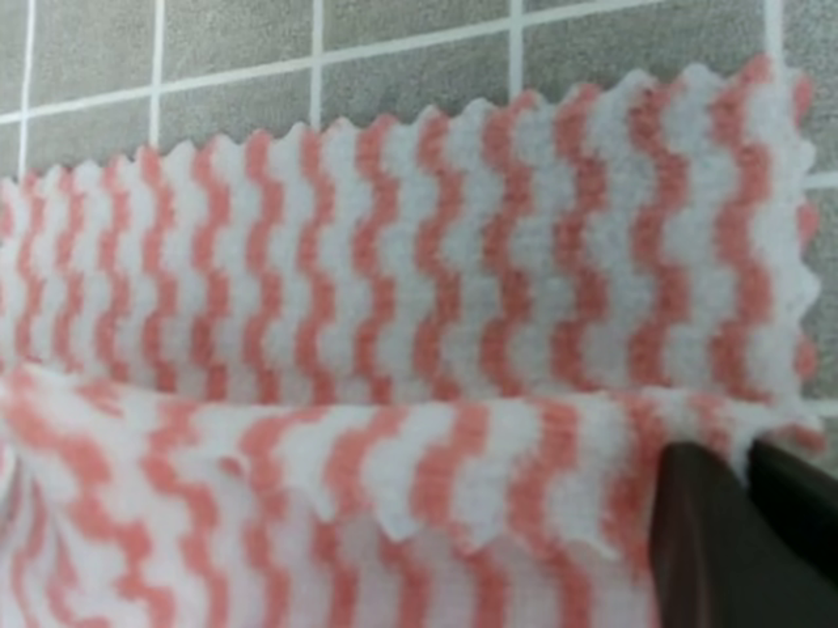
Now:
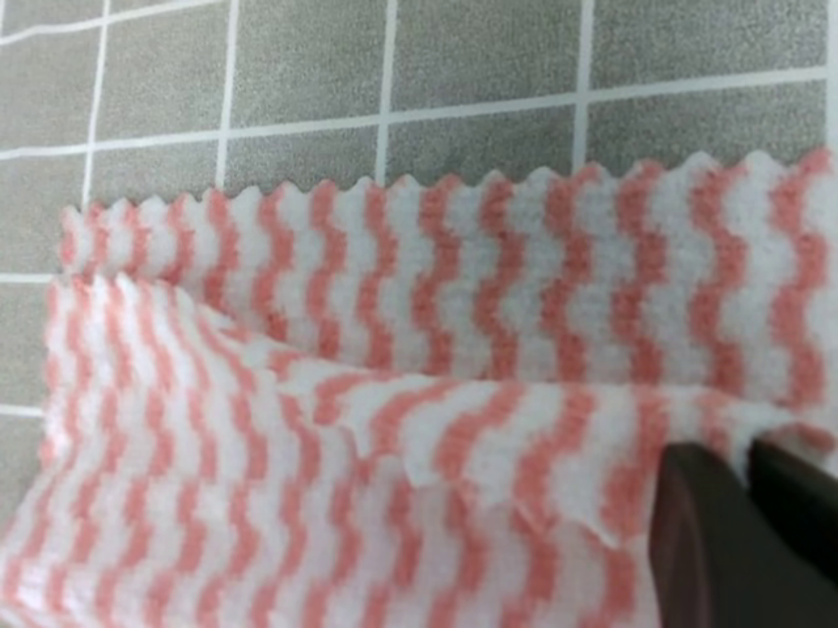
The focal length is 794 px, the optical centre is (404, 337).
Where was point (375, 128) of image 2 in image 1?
[308, 72]
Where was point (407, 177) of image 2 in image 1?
[342, 119]
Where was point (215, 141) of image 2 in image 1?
[147, 98]
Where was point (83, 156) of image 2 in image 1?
[17, 124]
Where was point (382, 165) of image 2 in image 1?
[317, 109]
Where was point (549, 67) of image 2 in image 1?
out of view
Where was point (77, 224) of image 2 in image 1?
[14, 195]
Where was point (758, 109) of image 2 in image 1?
[695, 20]
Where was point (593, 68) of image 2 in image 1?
out of view
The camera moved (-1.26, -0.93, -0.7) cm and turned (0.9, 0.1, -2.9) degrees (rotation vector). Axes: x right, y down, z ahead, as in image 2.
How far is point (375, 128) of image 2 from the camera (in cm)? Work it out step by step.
In image 1: (308, 72)
Lens distortion: small
Without the rotation = (308, 72) rotated by (-0.9, -0.1, 2.9) degrees = (320, 81)
Parallax in x = 320 − 375 = -55 px
Pixels from centre = 320 − 404 = -84 px
Depth = (focal length × move right − pixels from centre × move ahead) / parallax = (794 × (-1.26) − (-84) × (-0.7)) / (-55) = (-1000.44 − 58.8) / (-55) = -1059.24 / (-55) = 19.3 cm
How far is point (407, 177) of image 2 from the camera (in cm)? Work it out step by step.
In image 1: (342, 119)
Lens distortion: small
Without the rotation = (342, 119) rotated by (-0.9, -0.1, 2.9) degrees = (352, 129)
Parallax in x = 352 − 407 = -55 px
Pixels from centre = 352 − 404 = -52 px
Depth = (focal length × move right − pixels from centre × move ahead) / parallax = (794 × (-1.26) − (-52) × (-0.7)) / (-55) = (-1000.44 − 36.4) / (-55) = -1036.84 / (-55) = 18.9 cm
